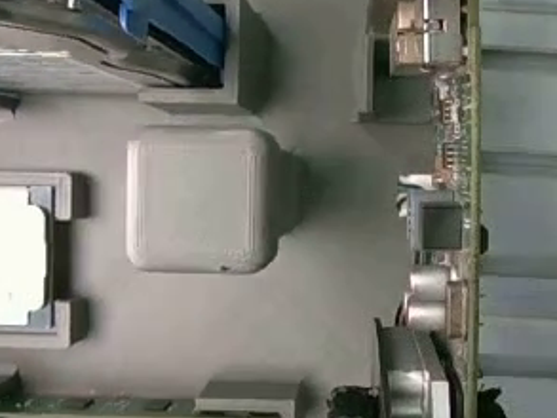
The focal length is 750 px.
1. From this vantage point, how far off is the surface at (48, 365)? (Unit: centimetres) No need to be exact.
In camera coordinates, the surface at (48, 365) has a depth of 30 cm.
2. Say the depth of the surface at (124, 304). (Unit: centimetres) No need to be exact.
From where the picture was taken, the surface at (124, 304) is about 29 cm away.
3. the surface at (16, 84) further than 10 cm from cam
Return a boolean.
true
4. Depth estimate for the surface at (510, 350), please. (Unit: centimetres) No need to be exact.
The range from the camera to the surface at (510, 350) is 28 cm.
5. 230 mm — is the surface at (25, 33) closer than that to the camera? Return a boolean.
true
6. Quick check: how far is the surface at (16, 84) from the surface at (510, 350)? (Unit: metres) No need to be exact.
Measured in 3D, the distance from the surface at (16, 84) to the surface at (510, 350) is 0.20 m.
